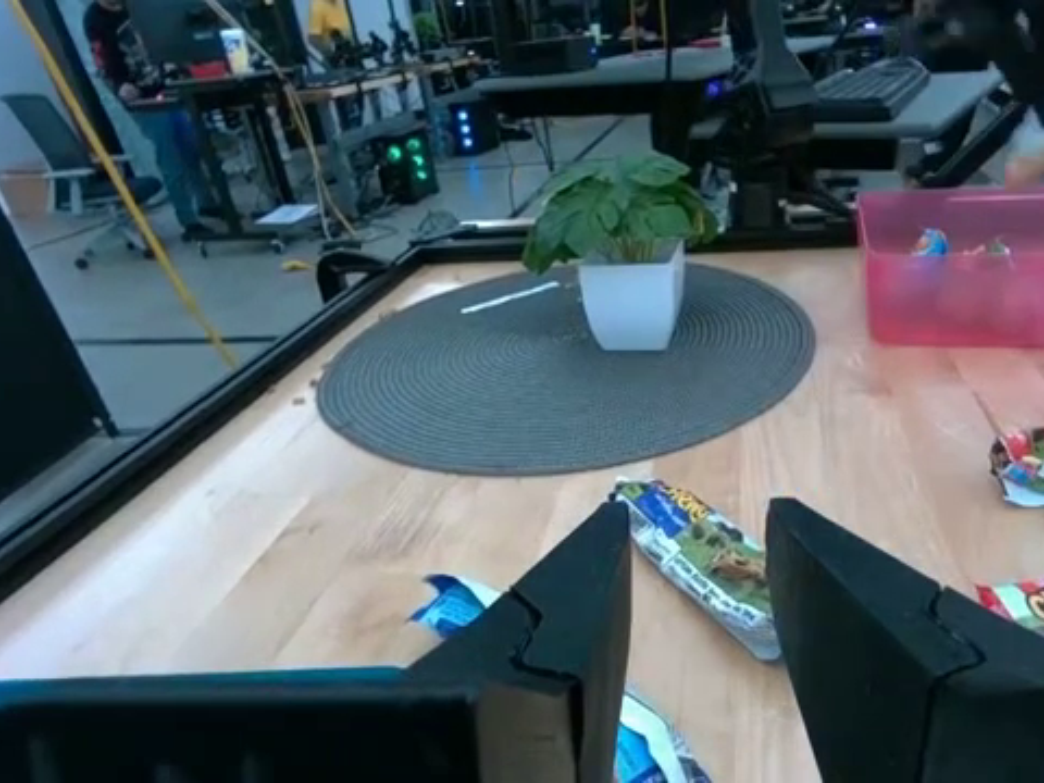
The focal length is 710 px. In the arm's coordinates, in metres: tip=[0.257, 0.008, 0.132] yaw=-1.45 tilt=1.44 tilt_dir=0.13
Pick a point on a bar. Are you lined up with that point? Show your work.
Bar: pixel (697, 560)
Spot straight below the gripper: below the image
Gap right in the image ≈ 0.009 m
Gap up in the image ≈ 0.153 m
Image right, in the arm's axes = (cos(yaw), sin(yaw)) = (cos(-1.45), sin(-1.45)) = (0.121, -0.993)
Image up, in the arm's axes = (-sin(yaw), cos(yaw)) = (0.993, 0.121)
Move = gap right × image right + gap up × image up = 0.009 × (0.121, -0.993) + 0.153 × (0.993, 0.121) = (0.153, 0.010) m
Target = tip + move = (0.257, 0.008) + (0.153, 0.010) = (0.410, 0.018) m
Distance to move = √(0.153² + 0.010²) = 0.153 m
Lined up (within 0.02 m)? 0.153 ≥ 0.02, so no
